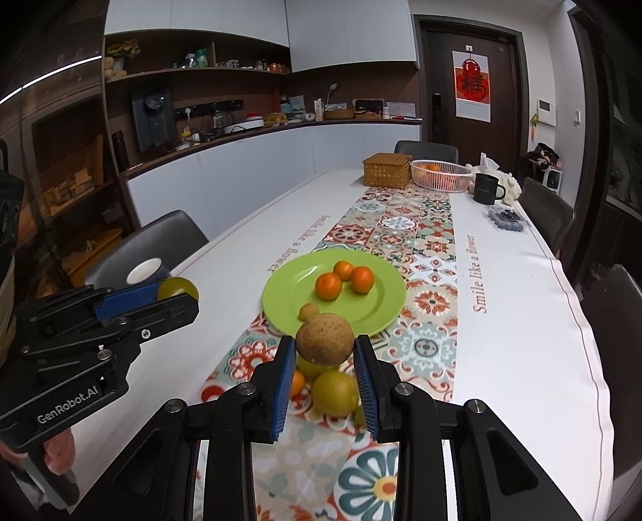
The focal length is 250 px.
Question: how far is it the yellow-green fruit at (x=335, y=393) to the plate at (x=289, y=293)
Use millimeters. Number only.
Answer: 214

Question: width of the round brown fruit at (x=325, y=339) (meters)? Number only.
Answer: 0.028

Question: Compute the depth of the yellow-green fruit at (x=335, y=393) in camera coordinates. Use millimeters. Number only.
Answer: 218

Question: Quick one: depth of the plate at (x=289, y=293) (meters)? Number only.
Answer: 0.403

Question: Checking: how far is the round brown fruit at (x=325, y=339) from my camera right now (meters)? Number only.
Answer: 0.112

